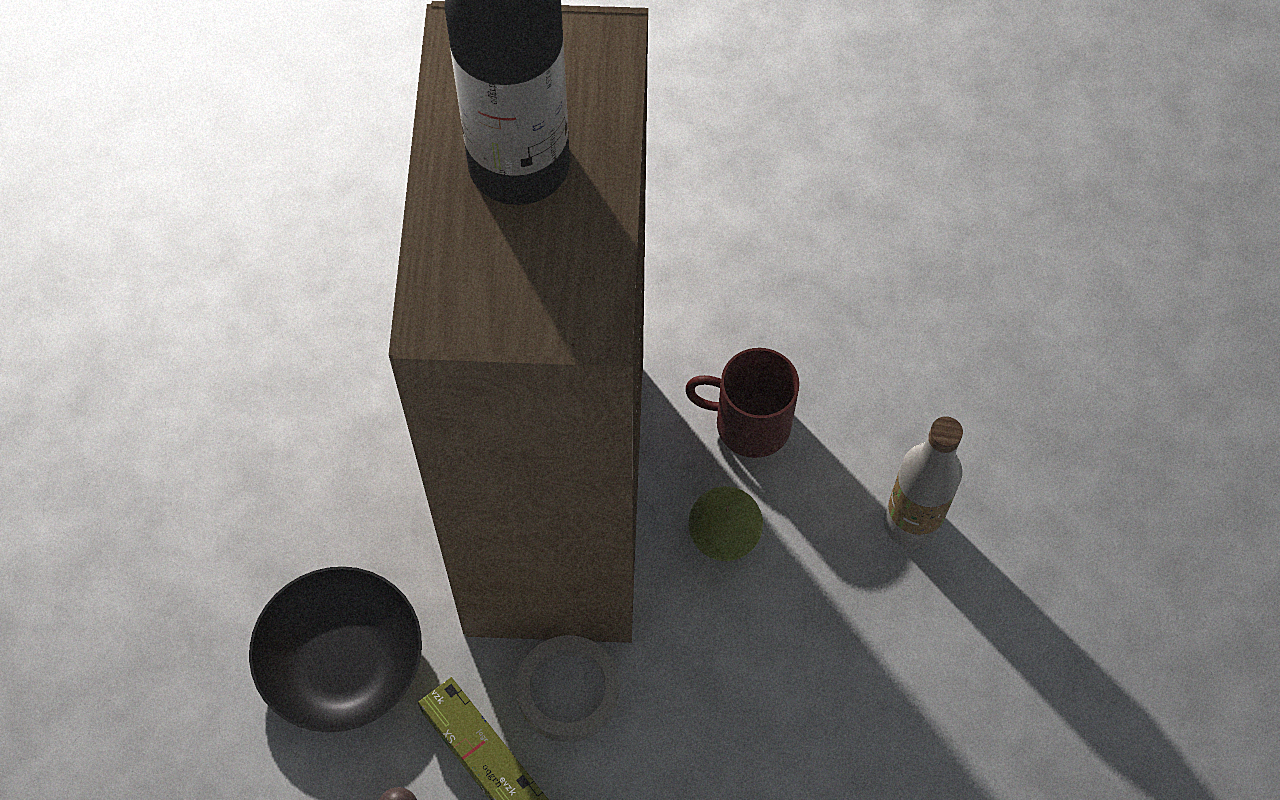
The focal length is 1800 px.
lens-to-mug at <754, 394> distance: 1.95m
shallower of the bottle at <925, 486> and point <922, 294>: The bottle at <925, 486>
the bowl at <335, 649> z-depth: 1.83m
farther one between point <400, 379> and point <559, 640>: Point <559, 640>
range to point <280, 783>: 1.77m
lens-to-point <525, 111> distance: 1.22m
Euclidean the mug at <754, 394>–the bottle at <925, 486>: 0.27m
